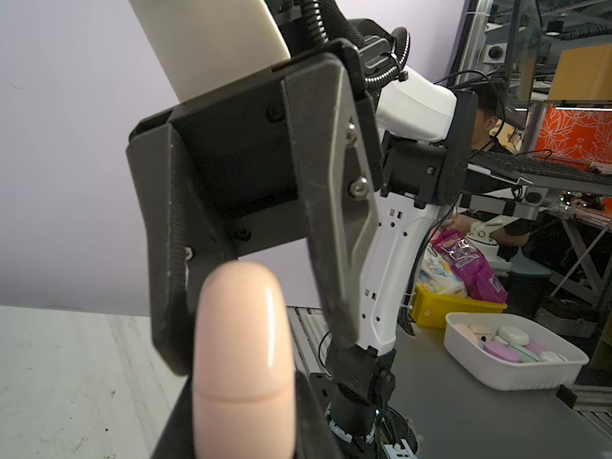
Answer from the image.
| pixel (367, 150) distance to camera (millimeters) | 158 |
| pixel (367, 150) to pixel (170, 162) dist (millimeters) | 85 |
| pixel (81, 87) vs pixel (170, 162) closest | pixel (170, 162) |
